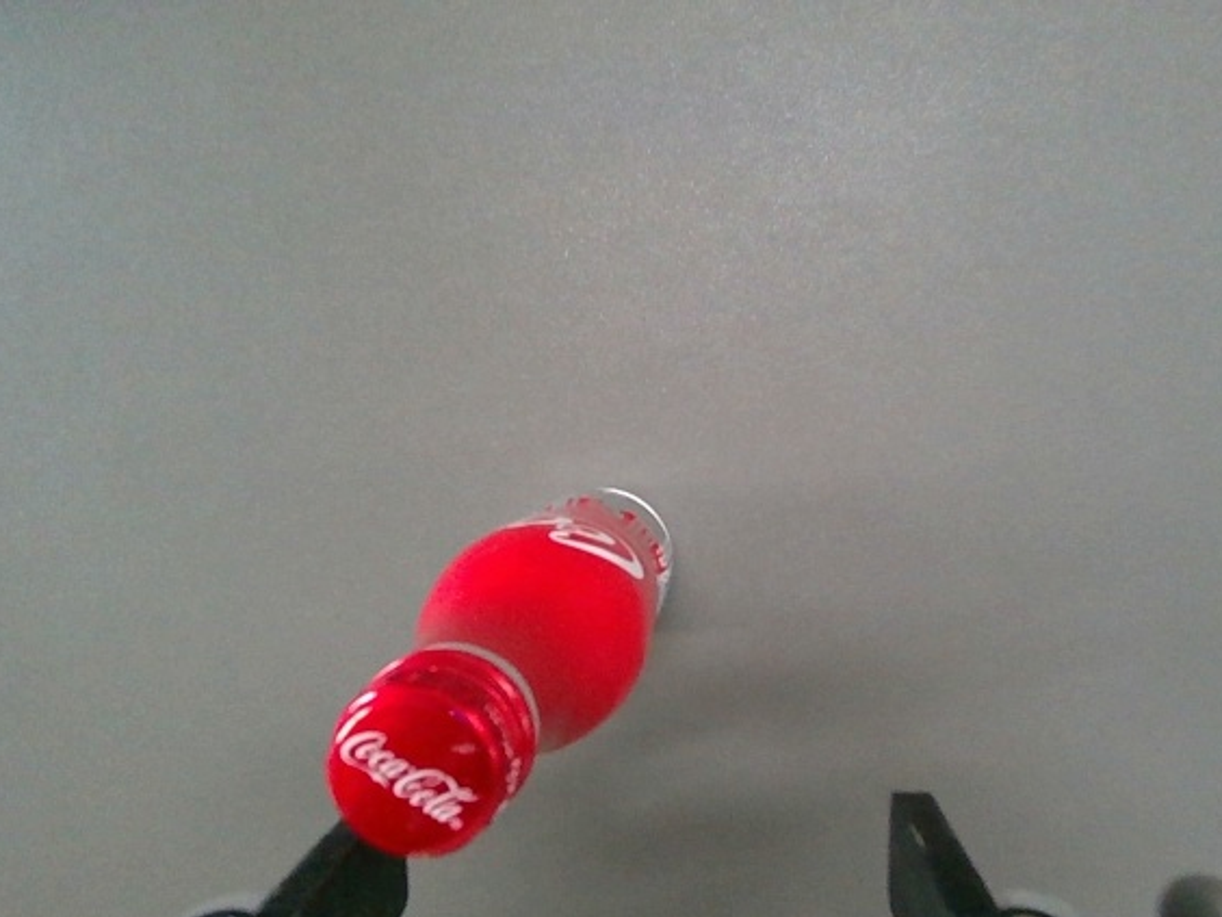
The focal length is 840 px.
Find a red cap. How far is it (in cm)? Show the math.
Pixel: (432, 748)
Endpoints: (353, 828), (506, 675)
Size in pixels = √((506 - 353)² + (828 - 675)²) = 216 px
Real size ≈ 2.9 cm
Depth = focal length × real size / size in pixels = 840 × 2.9 / 216 = 11.3 cm
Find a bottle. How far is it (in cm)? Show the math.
Pixel: (534, 629)
Endpoints: (430, 596), (574, 740)
Size in pixels = √((574 - 430)² + (740 - 596)²) = 204 px
Real size ≈ 3.9 cm
Depth = focal length × real size / size in pixels = 840 × 3.9 / 204 = 16.1 cm
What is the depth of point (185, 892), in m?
0.316
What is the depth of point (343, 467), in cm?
29.6
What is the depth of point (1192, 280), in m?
0.279
